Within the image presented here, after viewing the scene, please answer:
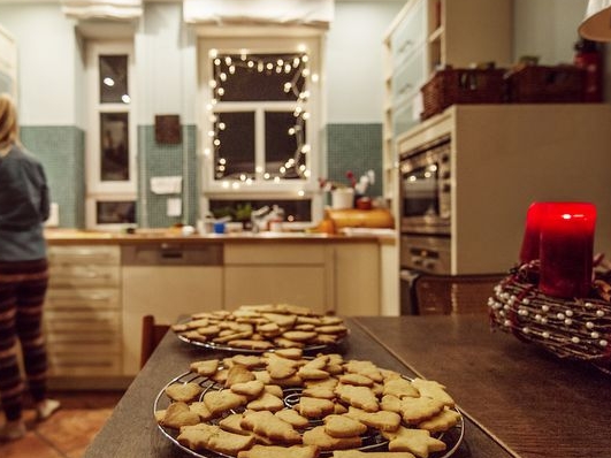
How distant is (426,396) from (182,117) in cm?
355

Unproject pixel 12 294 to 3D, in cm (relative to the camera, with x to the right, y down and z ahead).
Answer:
(-141, 31, 215)

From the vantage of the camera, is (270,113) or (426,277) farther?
(270,113)

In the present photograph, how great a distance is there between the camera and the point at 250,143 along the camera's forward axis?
4.04 meters

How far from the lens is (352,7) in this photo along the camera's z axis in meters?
4.03

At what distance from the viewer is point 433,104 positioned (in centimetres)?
249

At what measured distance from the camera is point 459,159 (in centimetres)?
225

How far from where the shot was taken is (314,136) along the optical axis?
410 centimetres

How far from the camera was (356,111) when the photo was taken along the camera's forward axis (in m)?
4.02

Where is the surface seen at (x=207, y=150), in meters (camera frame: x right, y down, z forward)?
(-0.80, -0.63, 3.85)

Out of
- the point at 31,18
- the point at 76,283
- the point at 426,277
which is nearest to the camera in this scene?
the point at 426,277

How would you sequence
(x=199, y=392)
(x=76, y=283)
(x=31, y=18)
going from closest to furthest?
1. (x=199, y=392)
2. (x=76, y=283)
3. (x=31, y=18)

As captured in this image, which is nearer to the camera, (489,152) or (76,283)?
(489,152)

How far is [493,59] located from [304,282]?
1645 mm

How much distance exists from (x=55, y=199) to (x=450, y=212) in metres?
2.84

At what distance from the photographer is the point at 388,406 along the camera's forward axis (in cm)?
52

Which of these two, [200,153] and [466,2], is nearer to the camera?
[466,2]

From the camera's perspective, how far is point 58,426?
2.34 meters

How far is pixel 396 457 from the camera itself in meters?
0.40

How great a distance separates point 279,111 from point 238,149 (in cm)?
46

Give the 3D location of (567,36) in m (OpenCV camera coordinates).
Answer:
(1.18, -0.89, 2.54)

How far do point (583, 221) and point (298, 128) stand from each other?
347 centimetres

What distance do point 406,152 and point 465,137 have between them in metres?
0.70
